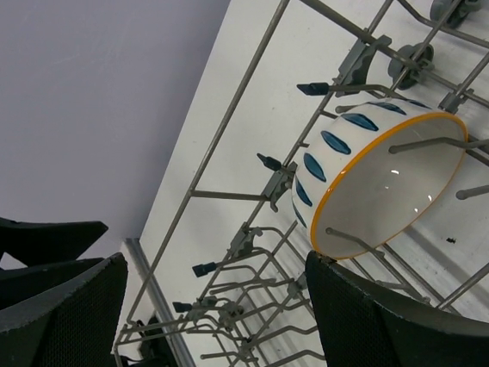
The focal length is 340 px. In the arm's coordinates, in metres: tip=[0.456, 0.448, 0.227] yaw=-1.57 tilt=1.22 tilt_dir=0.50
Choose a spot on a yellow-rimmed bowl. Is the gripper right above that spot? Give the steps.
Yellow-rimmed bowl: at (355, 189)
Spot straight below the gripper: (417, 244)
Gap right in the image ≈ 0.015 m, ignoring height (the point only appears left of the landing spot because of the viewpoint)
Gap up in the image ≈ 0.033 m
Image right, in the arm's axes = (cos(yaw), sin(yaw)) = (cos(-1.57), sin(-1.57)) = (0.001, -1.000)
Image up, in the arm's axes = (-sin(yaw), cos(yaw)) = (1.000, 0.001)
Move = gap right * image right + gap up * image up = 0.015 * (0.001, -1.000) + 0.033 * (1.000, 0.001) = (0.033, -0.015) m
New position = tip + move = (0.456, 0.448) + (0.033, -0.015) = (0.489, 0.433) m
Distance to move = sqrt(0.033^2 + (-0.015)^2) = 0.036 m
Lined up (within 0.02 m)? 0.036 >= 0.02, so no
